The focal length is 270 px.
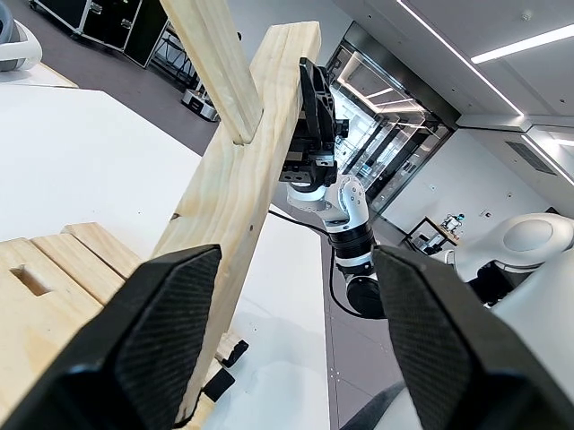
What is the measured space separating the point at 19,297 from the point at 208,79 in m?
0.229

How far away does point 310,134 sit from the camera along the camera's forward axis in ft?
0.857

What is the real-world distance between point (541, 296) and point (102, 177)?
54.8 centimetres

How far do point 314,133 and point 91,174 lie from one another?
364 millimetres

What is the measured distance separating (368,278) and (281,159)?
0.860 ft

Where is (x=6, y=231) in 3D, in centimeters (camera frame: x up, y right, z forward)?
(0.3, -29.0, 27.2)

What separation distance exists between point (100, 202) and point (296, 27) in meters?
0.337

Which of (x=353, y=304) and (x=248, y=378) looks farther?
(x=353, y=304)

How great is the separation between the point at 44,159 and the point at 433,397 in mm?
516

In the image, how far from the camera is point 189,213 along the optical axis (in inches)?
5.80

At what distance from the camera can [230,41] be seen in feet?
0.455

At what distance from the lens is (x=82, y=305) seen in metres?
0.239

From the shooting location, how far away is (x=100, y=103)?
0.609m

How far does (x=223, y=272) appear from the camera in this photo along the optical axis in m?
0.130

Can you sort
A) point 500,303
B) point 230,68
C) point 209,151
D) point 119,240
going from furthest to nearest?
point 119,240, point 500,303, point 209,151, point 230,68

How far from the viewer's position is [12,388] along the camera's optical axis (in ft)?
0.553

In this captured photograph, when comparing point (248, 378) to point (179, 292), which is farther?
point (248, 378)

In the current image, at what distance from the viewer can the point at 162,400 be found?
0.210 feet

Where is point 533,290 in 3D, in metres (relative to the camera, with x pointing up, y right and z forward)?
(-0.043, 0.184, 0.208)

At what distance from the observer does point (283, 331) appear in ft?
1.304

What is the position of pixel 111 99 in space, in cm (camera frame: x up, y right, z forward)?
(32.6, -43.7, 65.7)

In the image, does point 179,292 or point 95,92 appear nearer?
point 179,292

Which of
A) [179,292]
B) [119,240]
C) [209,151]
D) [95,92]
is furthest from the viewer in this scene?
[95,92]
